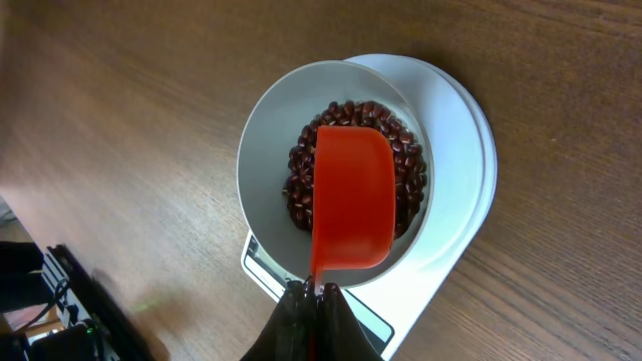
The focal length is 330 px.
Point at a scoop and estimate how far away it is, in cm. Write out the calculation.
Location: (353, 229)
Edge pixels: (352, 268), (356, 127)
Size in pixels = √((356 − 352)² + (268 − 127)²) = 141 px
True size ≈ 5.7 cm
Depth = focal length × true size ÷ size in pixels = 330 × 5.7 ÷ 141 = 13.3 cm
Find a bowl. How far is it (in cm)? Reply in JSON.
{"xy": [333, 80], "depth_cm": 18.4}
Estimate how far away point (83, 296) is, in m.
0.480
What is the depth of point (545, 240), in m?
0.193
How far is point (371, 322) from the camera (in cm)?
23.2
